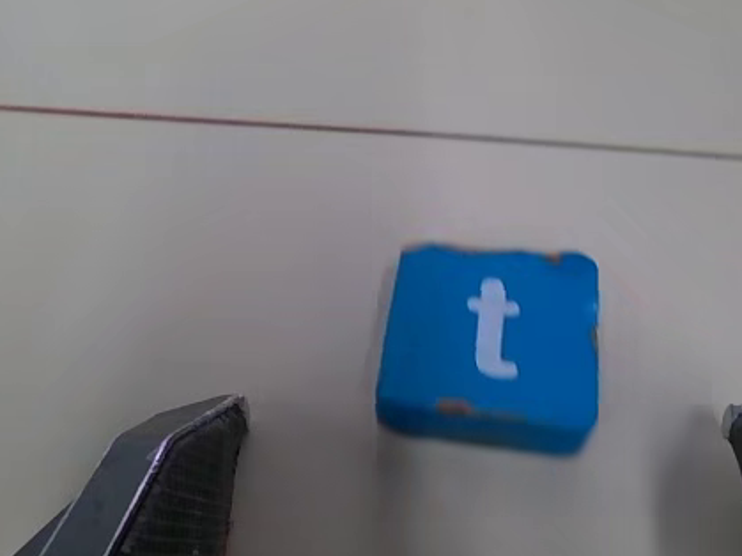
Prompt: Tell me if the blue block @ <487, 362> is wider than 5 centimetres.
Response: Nope

